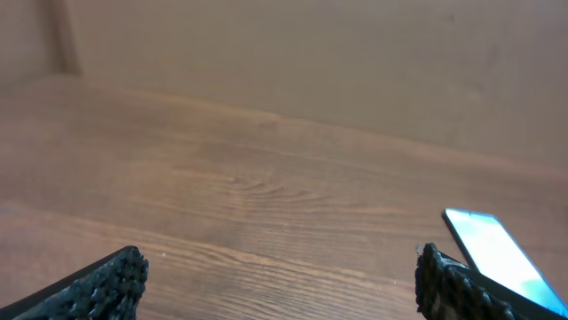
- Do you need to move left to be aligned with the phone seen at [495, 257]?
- no
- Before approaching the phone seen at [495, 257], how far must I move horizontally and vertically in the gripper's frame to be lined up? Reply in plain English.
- To line the gripper up with the phone seen at [495, 257] in its own frame, it should move 9.7in to the right and 6.9in down.
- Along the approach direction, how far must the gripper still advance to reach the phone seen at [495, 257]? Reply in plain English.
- In the pointing direction, the distance still to close between the jaws and the phone seen at [495, 257] is 7.1in.
